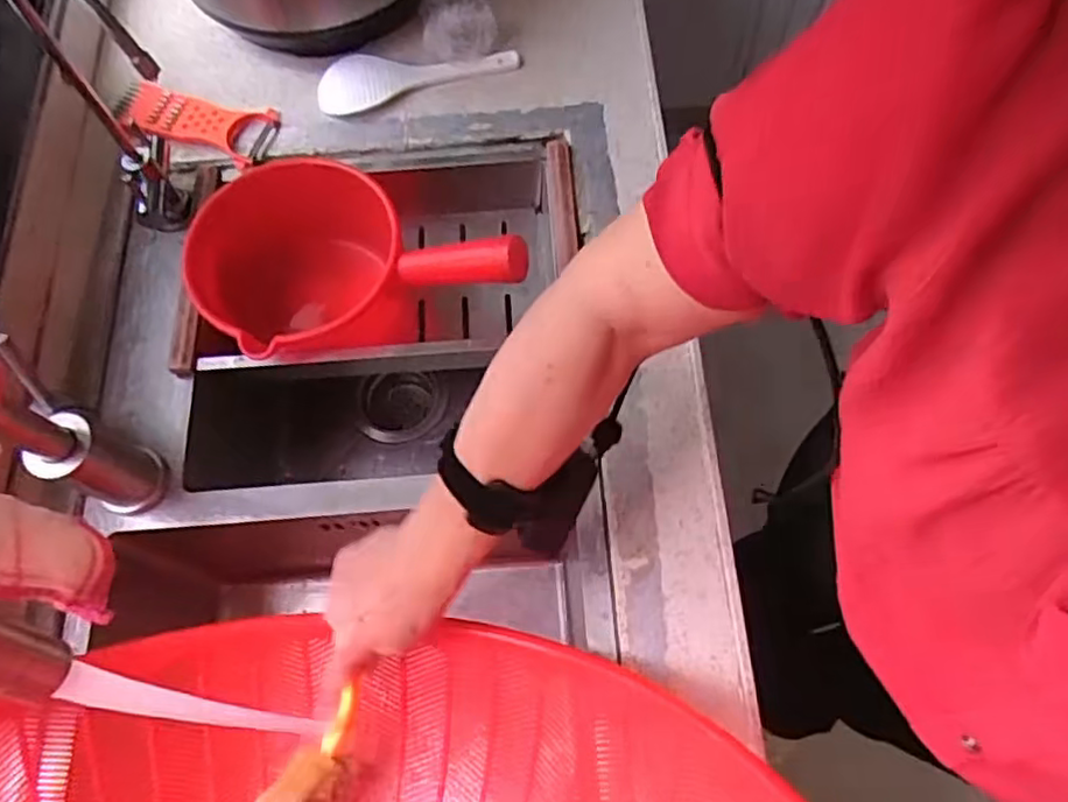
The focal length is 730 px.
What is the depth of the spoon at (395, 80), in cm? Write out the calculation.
Opposite edges: (318, 106), (515, 51)
True span parallel to the image plane ≈ 20.3 cm
Apparent span = √((515 − 318)² + (106 − 51)²) = 205 px
Distance = focal length × true span ÷ apparent span = 730 × 20.3 ÷ 205 = 72.3 cm
